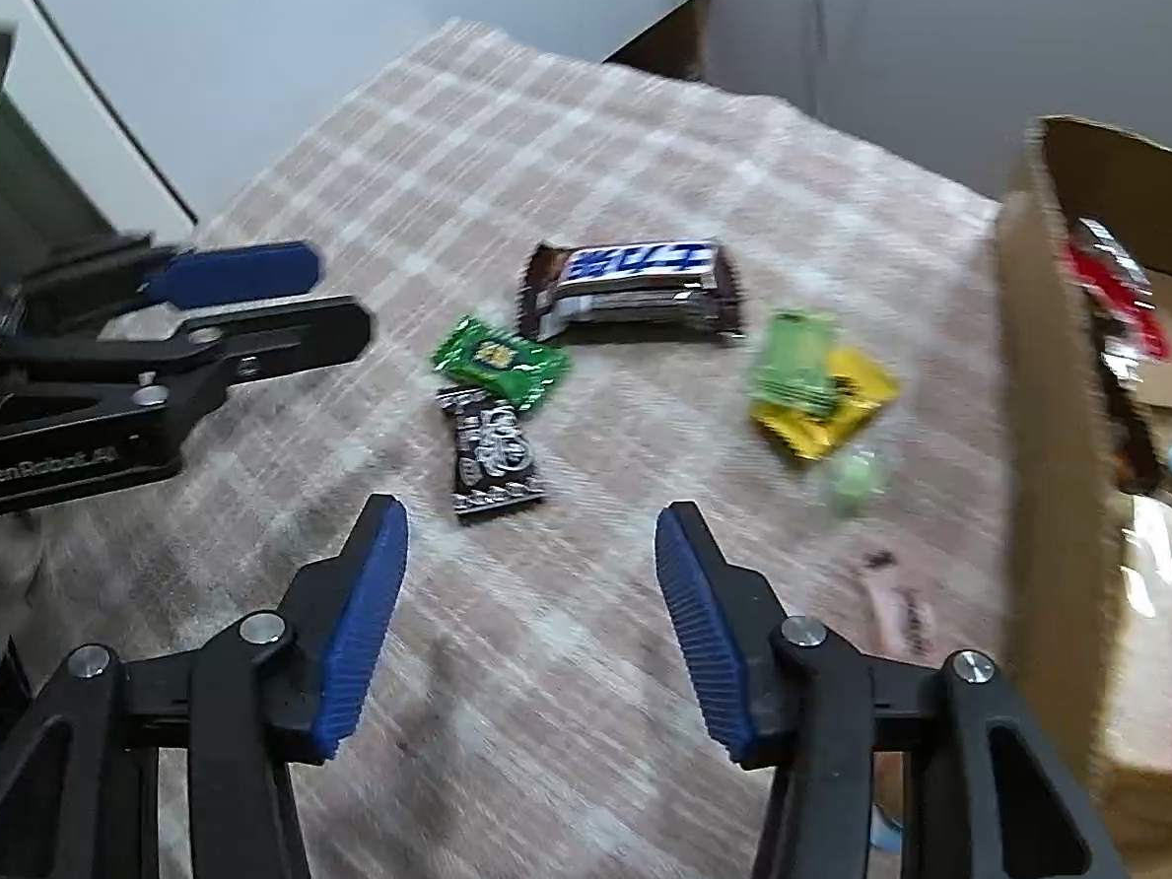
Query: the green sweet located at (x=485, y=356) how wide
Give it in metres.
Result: 0.022 metres
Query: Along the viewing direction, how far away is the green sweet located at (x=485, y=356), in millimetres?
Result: 215 millimetres
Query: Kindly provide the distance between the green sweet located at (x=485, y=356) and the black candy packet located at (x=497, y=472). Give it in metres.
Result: 0.045 metres
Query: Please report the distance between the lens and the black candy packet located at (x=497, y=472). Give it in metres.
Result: 0.190 metres
